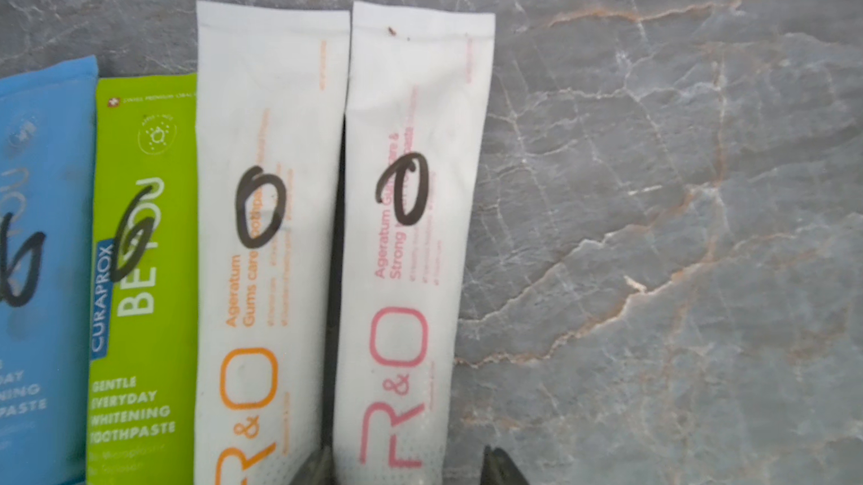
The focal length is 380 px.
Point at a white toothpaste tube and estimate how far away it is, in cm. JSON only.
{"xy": [271, 56], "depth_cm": 12.2}
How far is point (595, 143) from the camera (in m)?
0.132
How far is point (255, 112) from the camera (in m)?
0.117
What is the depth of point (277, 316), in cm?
10.1
